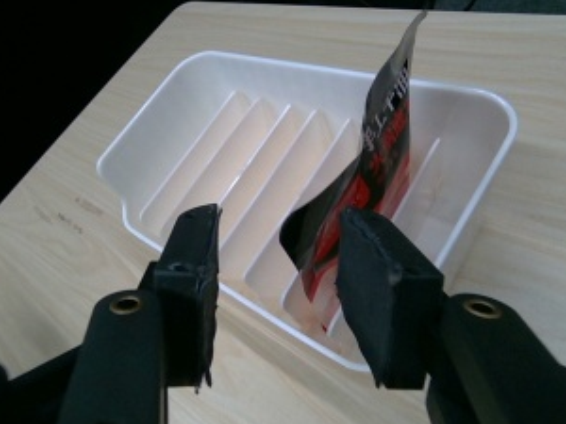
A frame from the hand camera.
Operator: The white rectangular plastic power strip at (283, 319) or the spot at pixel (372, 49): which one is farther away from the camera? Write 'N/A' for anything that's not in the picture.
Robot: N/A
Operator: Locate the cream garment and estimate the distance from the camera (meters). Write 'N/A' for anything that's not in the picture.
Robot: N/A
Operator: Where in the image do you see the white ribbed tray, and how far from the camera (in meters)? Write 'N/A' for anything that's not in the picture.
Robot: (151, 142), 0.301 metres
